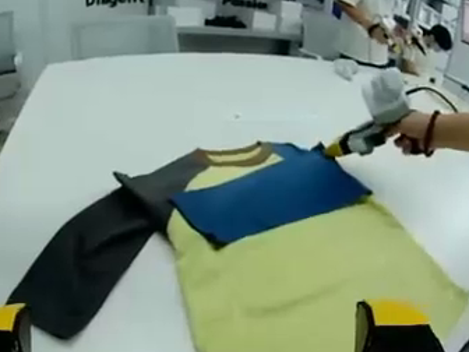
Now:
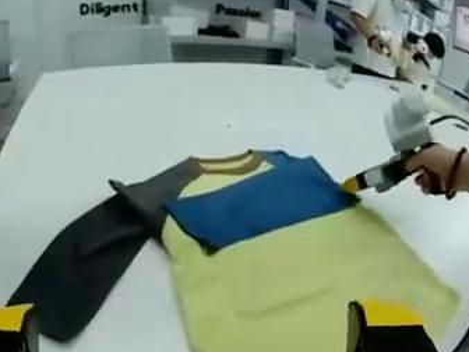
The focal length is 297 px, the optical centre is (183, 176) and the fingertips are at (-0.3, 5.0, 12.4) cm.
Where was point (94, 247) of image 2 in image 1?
[99, 242]
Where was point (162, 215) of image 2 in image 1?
[168, 209]
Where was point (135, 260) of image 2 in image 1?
[140, 254]
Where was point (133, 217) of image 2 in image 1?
[138, 210]
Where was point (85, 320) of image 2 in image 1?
[88, 316]
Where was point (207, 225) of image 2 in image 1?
[214, 219]
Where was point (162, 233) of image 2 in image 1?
[168, 227]
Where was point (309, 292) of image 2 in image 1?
[316, 289]
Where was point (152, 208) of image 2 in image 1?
[158, 201]
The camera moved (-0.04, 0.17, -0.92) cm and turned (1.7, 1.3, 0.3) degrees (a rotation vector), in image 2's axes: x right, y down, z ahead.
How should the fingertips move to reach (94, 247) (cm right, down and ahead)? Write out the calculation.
In image 1: (99, 242)
Lens distortion: small
Corrected for the turn = (99, 242) rotated by (-1.7, -1.3, -0.3) degrees = (91, 252)
Shift in y = 252 - 247 = 5 px, too small to triangulate
Depth ~ 32.7 cm
Right of the camera ~ -10.4 cm
Down from the camera ~ 8.3 cm
Offset = (right, down, depth) - fingertips = (-10.4, 8.3, 32.7) - (-0.3, 5.0, 12.4) = (-10.1, 3.3, 20.3) cm
If I closed now, would that point be between the fingertips? no
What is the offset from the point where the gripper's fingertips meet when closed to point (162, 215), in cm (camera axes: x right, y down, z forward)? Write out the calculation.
In image 1: (168, 209)
Lens distortion: small
Corrected for the turn = (168, 209) rotated by (-1.7, -1.3, -0.3) degrees = (161, 218)
Shift in y = 218 - 215 = 3 px, too small to triangulate
Depth ~ 36.4 cm
Right of the camera = (x - centre x) * depth / focal length = (162 - 183) * 36.4 / 297 = -2.6 cm
Down from the camera = (y - centre y) * depth / focal length = (215 - 176) * 36.4 / 297 = 4.8 cm
Offset = (right, down, depth) - fingertips = (-2.6, 4.8, 36.4) - (-0.3, 5.0, 12.4) = (-2.3, -0.2, 24.0) cm
If I closed now, would that point be between the fingertips? no
